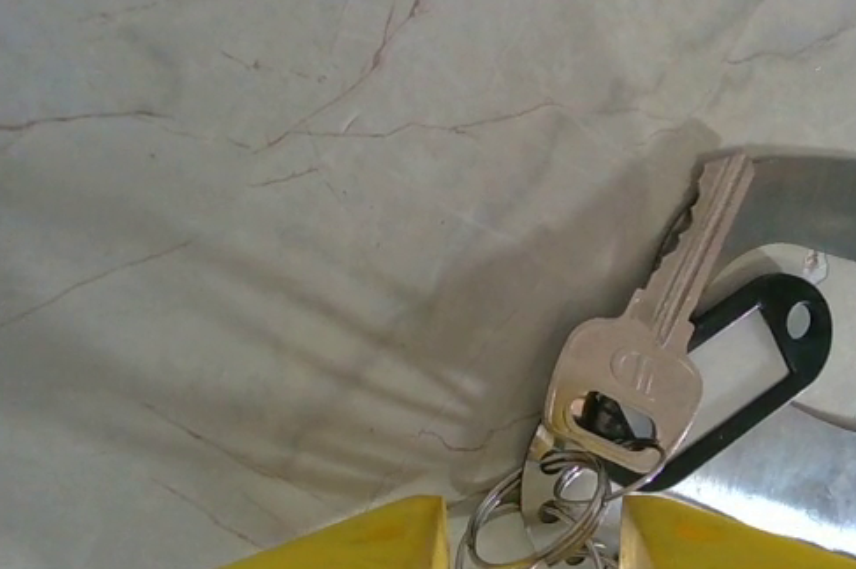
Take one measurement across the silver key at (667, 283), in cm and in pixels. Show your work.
True size: about 5.0 cm
Opposite edges: (600, 453), (716, 161)
Size in the image = sqrt((716 - 600)^2 + (453 - 161)^2) = 314 px
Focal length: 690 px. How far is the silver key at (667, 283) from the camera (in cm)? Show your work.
Depth = focal length * true size / size in the image = 690 * 5.0 / 314 = 11.0 cm
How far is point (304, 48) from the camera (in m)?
0.089
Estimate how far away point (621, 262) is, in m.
0.109
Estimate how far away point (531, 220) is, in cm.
10.3
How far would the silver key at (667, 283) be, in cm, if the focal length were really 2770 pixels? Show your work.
Depth = focal length * true size / size in the image = 2770 * 5.0 / 314 = 44.1 cm
